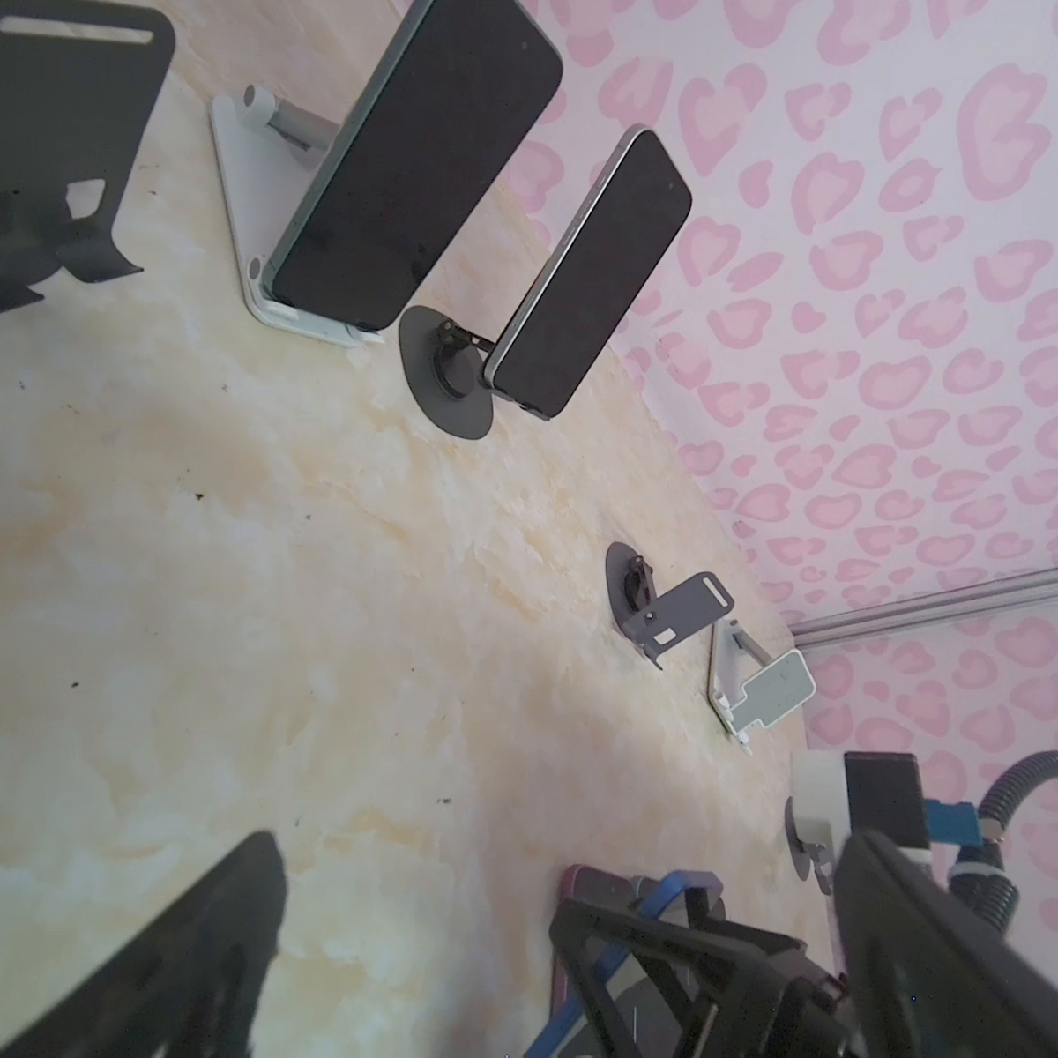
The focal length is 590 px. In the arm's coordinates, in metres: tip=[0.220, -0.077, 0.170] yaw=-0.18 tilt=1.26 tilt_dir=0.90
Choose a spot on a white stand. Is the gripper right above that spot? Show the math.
White stand: at (266, 163)
Spot straight below the gripper: (88, 888)
Gap right in the image ≈ -0.028 m (as if seen from straight overhead; perspective puts the point's pixel right of the landing spot)
Gap up in the image ≈ 0.291 m
Image right, in the arm's axes = (cos(yaw), sin(yaw)) = (cos(-0.18), sin(-0.18)) = (0.984, -0.179)
Image up, in the arm's axes = (-sin(yaw), cos(yaw)) = (0.179, 0.984)
Move = gap right * image right + gap up * image up = -0.028 * (0.984, -0.179) + 0.291 * (0.179, 0.984) = (0.025, 0.291) m
New position = tip + move = (0.220, -0.077) + (0.025, 0.291) = (0.245, 0.214) m
Distance to move = sqrt(0.025^2 + 0.291^2) = 0.292 m
Lined up (within 0.02 m)? 0.292 >= 0.02, so no
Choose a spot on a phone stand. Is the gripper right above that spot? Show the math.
Phone stand: at (666, 619)
Spot straight below the gripper: (88, 888)
Gap right in the image ≈ 0.329 m
Gap up in the image ≈ 0.177 m
Image right, in the arm's axes = (cos(yaw), sin(yaw)) = (cos(-0.18), sin(-0.18)) = (0.984, -0.179)
Image up, in the arm's axes = (-sin(yaw), cos(yaw)) = (0.179, 0.984)
Move = gap right * image right + gap up * image up = 0.329 * (0.984, -0.179) + 0.177 * (0.179, 0.984) = (0.355, 0.115) m
New position = tip + move = (0.220, -0.077) + (0.355, 0.115) = (0.575, 0.038) m
Distance to move = sqrt(0.355^2 + 0.115^2) = 0.373 m
Lined up (within 0.02 m)? 0.373 >= 0.02, so no
